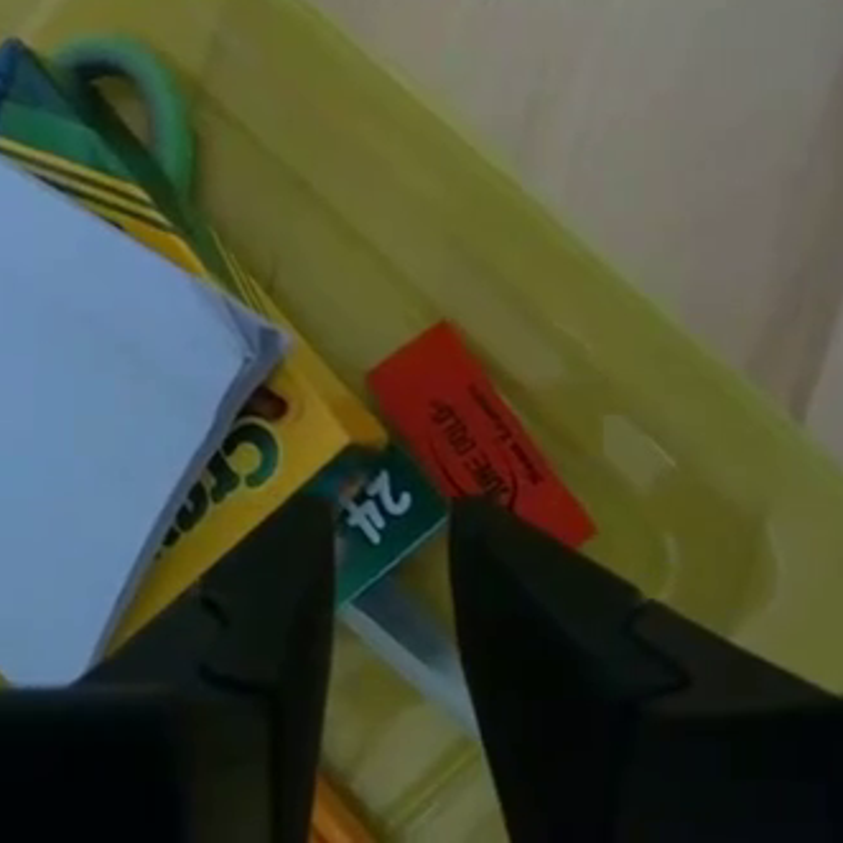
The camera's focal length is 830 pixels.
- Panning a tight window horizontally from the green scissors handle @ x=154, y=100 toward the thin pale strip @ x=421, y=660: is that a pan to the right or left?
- Right.
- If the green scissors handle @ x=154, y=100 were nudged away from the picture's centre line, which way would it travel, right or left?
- Left.
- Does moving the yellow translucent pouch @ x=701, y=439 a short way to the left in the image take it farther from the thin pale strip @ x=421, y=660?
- No.
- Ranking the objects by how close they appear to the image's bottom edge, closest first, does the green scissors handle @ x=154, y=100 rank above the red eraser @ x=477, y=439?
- No.
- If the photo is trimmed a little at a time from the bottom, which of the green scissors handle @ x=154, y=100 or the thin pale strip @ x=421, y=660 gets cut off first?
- The thin pale strip.
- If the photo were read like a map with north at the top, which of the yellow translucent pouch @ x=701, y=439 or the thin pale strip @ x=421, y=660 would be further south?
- The thin pale strip.
